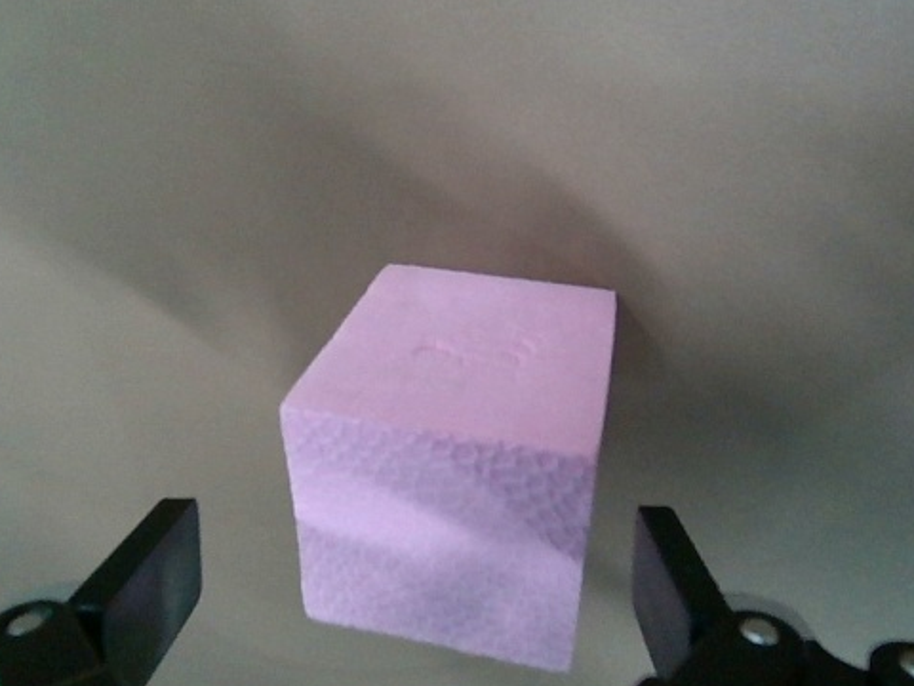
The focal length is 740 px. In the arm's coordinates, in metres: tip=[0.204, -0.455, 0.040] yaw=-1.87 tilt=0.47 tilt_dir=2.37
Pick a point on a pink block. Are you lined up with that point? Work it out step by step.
Pink block: pixel (452, 464)
Spot straight below the gripper: (418, 541)
Error right in the picture ≈ 0.012 m
Error up in the picture ≈ 0.038 m
Picture right, in the arm's axes = (cos(yaw), sin(yaw)) = (cos(-1.87), sin(-1.87)) = (-0.295, -0.956)
Picture up, in the arm's axes = (-sin(yaw), cos(yaw)) = (0.956, -0.295)
Move = error right × picture right + error up × picture up = 0.012 × (-0.295, -0.956) + 0.038 × (0.956, -0.295) = (0.033, -0.023) m
Goal = tip + move = (0.204, -0.455) + (0.033, -0.023) = (0.237, -0.478) m
Length of the move = √(0.033² + (-0.023)²) = 0.040 m
Lined up (within 0.02 m)? 0.040 ≥ 0.02, so no
